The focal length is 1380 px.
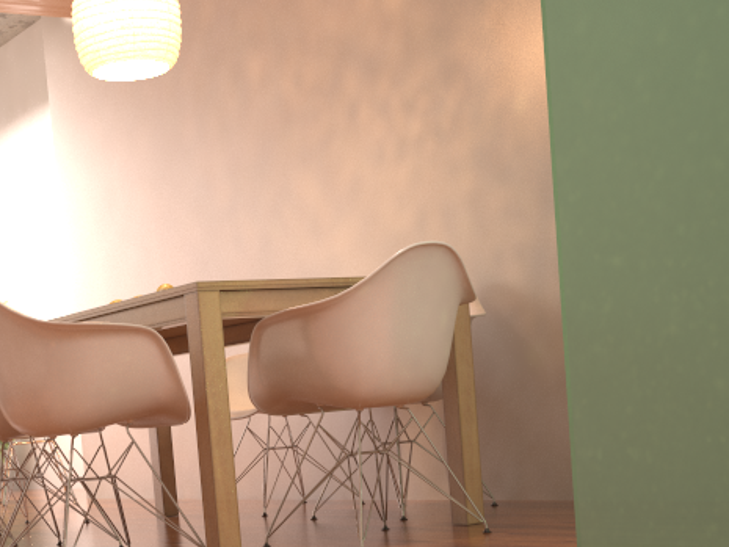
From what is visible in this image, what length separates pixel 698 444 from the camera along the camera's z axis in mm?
1527

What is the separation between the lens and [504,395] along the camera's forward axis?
5.50m

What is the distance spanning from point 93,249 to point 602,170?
681 cm

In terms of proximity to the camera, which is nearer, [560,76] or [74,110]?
[560,76]

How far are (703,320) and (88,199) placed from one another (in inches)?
275

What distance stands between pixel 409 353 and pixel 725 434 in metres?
2.59

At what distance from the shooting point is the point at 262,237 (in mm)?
6796

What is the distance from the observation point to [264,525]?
16.9ft

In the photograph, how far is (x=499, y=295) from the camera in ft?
18.1

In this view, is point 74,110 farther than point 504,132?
Yes

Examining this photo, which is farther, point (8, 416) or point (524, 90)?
point (524, 90)

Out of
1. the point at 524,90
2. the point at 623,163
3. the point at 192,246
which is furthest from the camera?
the point at 192,246

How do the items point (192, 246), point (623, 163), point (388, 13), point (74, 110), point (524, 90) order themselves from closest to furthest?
1. point (623, 163)
2. point (524, 90)
3. point (388, 13)
4. point (192, 246)
5. point (74, 110)

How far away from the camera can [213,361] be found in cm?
400

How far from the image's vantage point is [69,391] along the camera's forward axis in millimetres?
3864

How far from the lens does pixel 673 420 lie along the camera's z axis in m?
1.55

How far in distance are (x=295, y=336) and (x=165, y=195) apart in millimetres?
3569

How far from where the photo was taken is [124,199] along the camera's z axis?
7.88 meters

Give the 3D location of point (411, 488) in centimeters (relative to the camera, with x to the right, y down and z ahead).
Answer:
(21, 91, 593)

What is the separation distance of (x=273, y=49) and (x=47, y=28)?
242cm

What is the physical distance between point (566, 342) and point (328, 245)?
4.73 metres

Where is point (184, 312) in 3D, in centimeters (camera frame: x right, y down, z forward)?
(-53, 11, 409)

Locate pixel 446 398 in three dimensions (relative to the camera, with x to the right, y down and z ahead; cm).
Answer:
(27, 41, 460)
